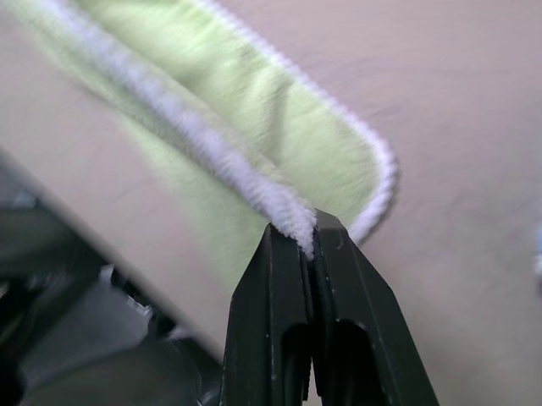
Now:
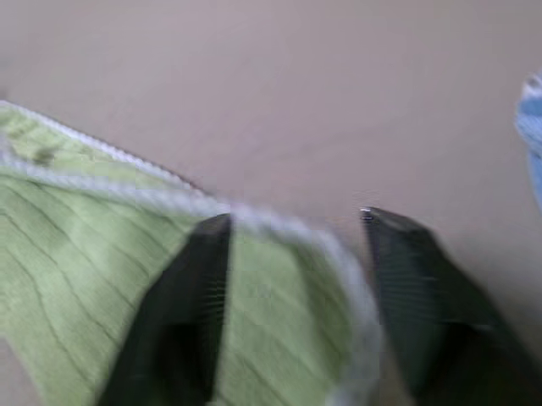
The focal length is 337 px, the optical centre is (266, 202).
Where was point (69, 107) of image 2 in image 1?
out of view
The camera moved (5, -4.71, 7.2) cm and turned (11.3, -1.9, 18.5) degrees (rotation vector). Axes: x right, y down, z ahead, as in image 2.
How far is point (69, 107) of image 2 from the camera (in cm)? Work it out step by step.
Match in image 1: out of view, so can't triangulate
Estimated depth ≈ 27.7 cm
